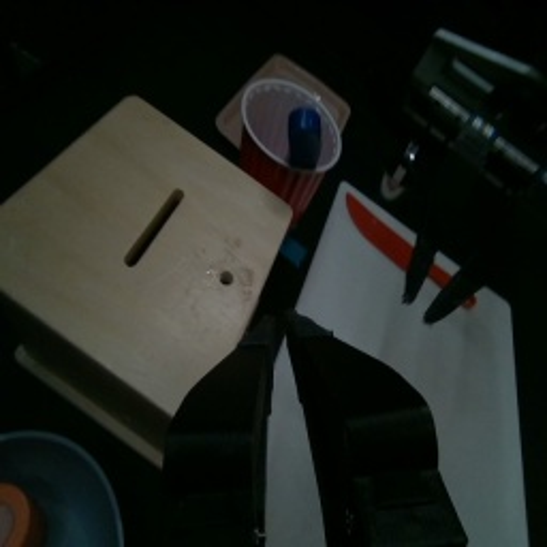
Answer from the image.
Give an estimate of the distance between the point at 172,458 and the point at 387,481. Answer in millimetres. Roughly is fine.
46
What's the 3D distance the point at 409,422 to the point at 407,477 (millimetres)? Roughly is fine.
9
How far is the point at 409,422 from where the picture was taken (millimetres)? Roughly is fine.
72
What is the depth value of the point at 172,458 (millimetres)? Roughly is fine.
70
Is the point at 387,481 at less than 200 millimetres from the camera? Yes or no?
Yes.
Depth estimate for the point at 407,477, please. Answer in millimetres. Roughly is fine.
70
